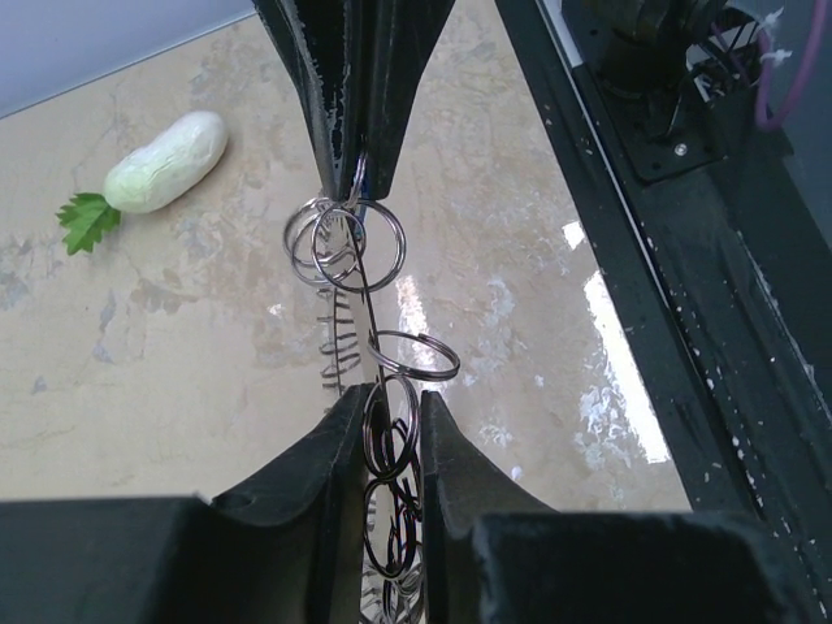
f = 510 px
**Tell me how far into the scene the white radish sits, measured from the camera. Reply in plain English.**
18.1 in from the camera.

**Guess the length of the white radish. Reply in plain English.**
5.1 in end to end.

